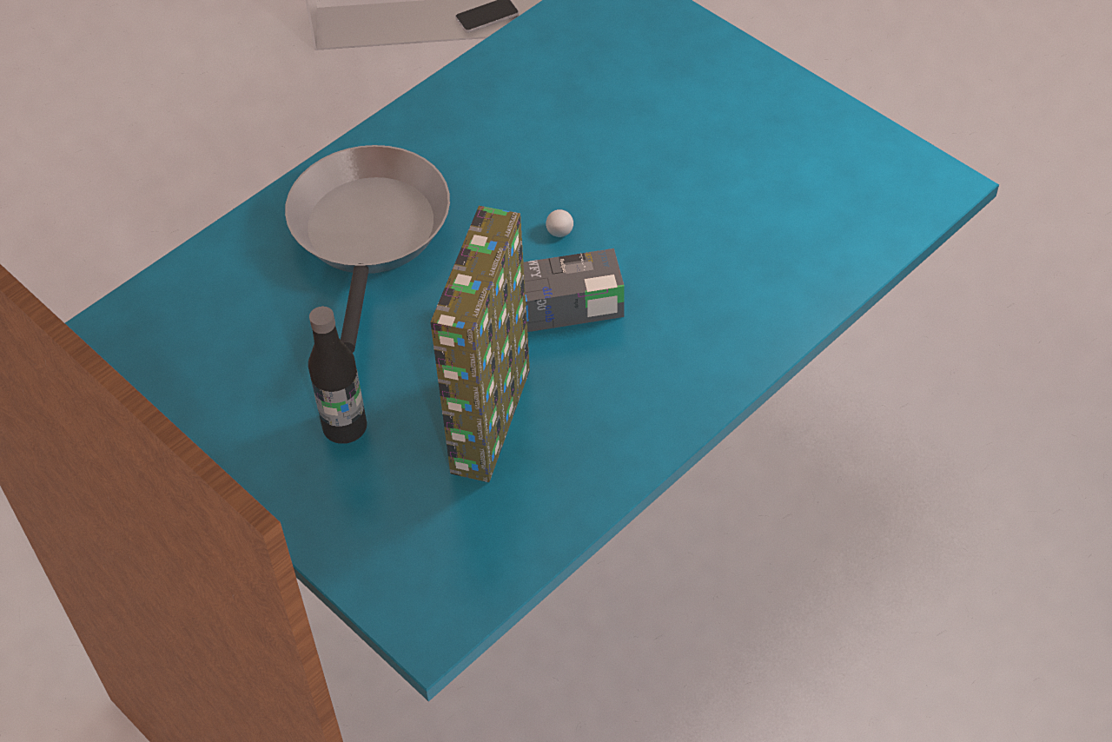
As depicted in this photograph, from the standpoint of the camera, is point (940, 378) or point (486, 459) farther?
point (940, 378)

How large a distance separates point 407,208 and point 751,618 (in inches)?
43.43

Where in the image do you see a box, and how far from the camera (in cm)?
(573, 289), 228.6 cm

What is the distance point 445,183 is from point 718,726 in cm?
113.7

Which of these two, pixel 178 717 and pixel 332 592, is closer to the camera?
pixel 332 592

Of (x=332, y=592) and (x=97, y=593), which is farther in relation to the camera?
(x=97, y=593)

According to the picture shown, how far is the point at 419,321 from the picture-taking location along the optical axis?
234.5 cm

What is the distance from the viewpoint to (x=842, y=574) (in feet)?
10.328

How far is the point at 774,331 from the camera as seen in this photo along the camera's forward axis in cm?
231.9

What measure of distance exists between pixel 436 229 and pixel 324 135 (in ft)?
5.214

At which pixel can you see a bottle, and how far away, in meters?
(334,380), 2.112 meters

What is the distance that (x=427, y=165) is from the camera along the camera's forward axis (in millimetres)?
2475

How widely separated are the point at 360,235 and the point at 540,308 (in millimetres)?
325

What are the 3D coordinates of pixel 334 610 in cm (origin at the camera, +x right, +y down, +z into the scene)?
(-27.6, 29.9, 208.4)

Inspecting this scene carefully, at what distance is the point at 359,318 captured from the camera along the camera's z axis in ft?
7.471

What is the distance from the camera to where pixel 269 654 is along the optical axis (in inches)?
70.53

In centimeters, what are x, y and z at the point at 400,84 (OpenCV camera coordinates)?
(-37.3, -68.8, 400.6)

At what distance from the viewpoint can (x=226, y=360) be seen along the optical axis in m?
2.312

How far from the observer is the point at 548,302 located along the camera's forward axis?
228.7cm
